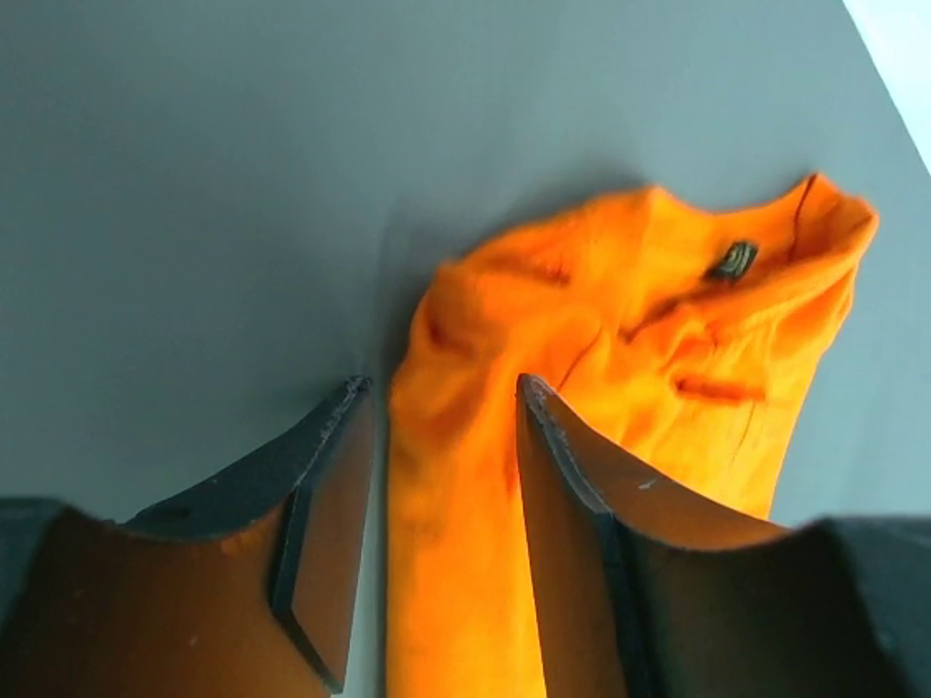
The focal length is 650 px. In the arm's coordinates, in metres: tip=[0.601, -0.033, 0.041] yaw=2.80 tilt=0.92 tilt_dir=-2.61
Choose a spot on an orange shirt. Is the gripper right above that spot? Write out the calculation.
Orange shirt: at (630, 324)
Going straight down, the gripper lands at: (439, 389)
Offset right in the image ≈ 0.074 m
Offset up in the image ≈ 0.003 m
Image right, in the arm's axes = (cos(yaw), sin(yaw)) = (cos(2.80), sin(2.80)) = (-0.942, 0.335)
Image up, in the arm's axes = (-sin(yaw), cos(yaw)) = (-0.335, -0.942)
Move = offset right * image right + offset up * image up = 0.074 * (-0.942, 0.335) + 0.003 * (-0.335, -0.942) = (-0.071, 0.022) m
Goal = tip + move = (0.601, -0.033) + (-0.071, 0.022) = (0.530, -0.011) m
Distance to move = sqrt((-0.071)^2 + 0.022^2) = 0.074 m
Lined up (within 0.02 m)? 0.074 >= 0.02, so no
